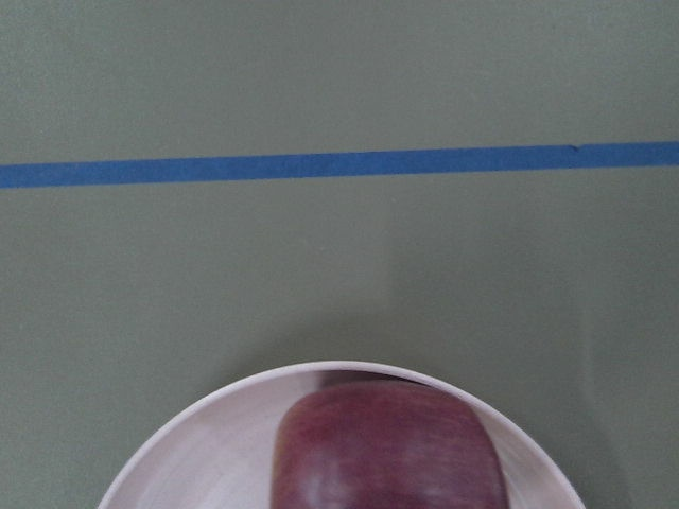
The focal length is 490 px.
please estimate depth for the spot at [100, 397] Estimated at 21.4 cm.
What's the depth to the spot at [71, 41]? 21.6 cm from the camera.
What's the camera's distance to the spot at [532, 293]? Its depth is about 20.9 cm.
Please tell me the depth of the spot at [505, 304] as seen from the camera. Somewhere near 20.9 cm.
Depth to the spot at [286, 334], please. Depth: 21.2 cm.
